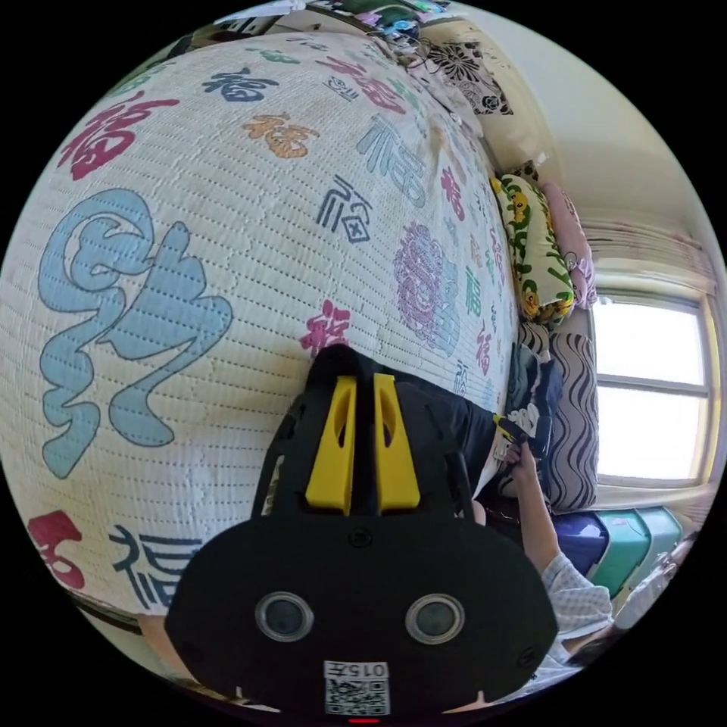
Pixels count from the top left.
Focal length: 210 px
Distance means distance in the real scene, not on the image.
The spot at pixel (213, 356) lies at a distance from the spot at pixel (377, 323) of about 14 cm.
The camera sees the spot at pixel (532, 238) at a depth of 74 cm.
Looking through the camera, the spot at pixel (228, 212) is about 9 cm away.
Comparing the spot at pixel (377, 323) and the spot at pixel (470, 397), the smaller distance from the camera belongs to the spot at pixel (377, 323).
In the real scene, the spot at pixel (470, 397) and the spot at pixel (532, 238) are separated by 101 cm, point to point.
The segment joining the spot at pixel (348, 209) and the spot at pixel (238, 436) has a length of 19 cm.
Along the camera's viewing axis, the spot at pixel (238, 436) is 11 cm out.
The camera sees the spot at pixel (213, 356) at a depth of 10 cm.
